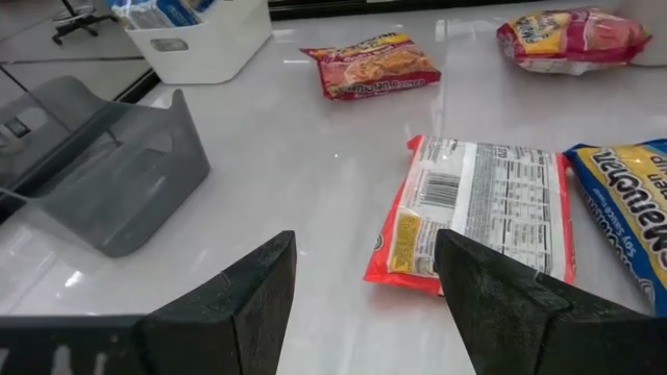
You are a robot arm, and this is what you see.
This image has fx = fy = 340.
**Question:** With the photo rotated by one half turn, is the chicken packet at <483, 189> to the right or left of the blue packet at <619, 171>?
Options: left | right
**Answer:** right

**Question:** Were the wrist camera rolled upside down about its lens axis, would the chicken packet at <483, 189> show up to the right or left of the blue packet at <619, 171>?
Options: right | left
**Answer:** right

